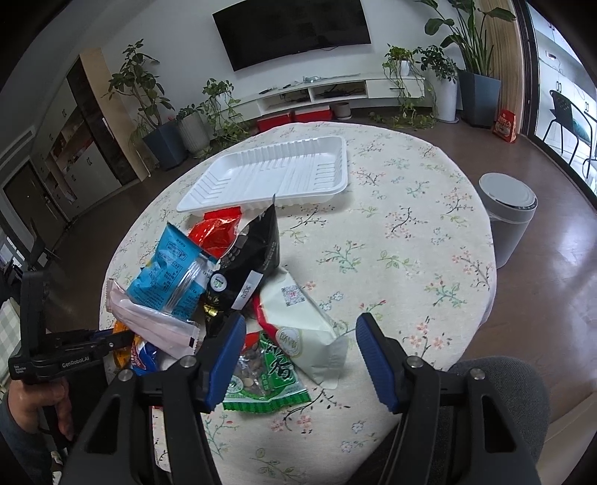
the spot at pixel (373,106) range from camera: 75.8 inches
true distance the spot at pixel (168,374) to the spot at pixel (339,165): 12.8 inches
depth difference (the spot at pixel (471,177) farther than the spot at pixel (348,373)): 35.2 inches
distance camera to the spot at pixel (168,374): 2.5 inches
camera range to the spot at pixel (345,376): 6.1 inches
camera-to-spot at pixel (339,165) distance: 12.4 inches
